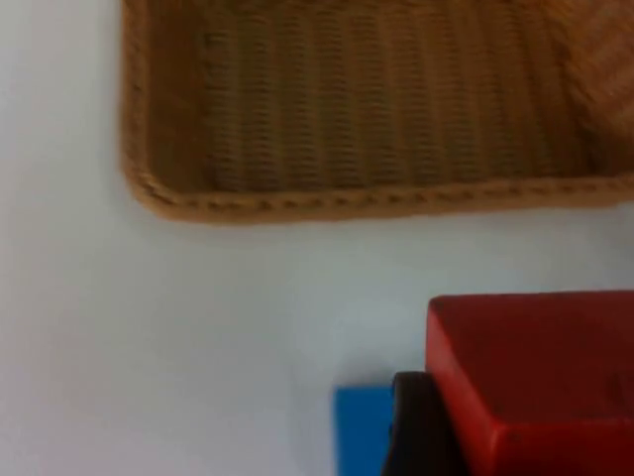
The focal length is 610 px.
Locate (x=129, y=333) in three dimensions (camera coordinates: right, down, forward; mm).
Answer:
(-102, 45, 326)

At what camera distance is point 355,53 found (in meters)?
0.38

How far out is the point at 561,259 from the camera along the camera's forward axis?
34.7 centimetres

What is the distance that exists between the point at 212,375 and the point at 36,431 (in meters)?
0.09

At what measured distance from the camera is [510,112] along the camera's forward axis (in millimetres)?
365

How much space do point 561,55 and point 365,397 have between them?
24.8 centimetres

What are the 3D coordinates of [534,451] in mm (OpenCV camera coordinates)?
(27, 26, 78)

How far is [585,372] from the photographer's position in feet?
0.28

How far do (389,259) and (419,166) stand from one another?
0.188 ft

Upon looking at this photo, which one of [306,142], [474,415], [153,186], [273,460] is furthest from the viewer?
[306,142]

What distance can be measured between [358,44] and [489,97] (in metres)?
0.09

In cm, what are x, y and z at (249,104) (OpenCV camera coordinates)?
(-4.2, -8.6, 36.3)

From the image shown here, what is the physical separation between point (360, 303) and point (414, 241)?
49mm

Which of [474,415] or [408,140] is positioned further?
[408,140]

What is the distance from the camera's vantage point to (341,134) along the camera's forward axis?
1.175 ft

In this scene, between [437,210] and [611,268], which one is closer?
[437,210]

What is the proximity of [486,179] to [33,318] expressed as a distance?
261 millimetres

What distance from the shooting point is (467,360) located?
9.3cm

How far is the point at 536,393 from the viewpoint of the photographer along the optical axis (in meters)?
0.08

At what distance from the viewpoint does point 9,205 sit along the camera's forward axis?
0.35 meters

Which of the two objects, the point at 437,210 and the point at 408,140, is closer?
the point at 437,210

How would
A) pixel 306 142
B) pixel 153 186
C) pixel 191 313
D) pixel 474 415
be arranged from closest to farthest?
pixel 474 415 < pixel 153 186 < pixel 191 313 < pixel 306 142

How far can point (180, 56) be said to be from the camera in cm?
36.3
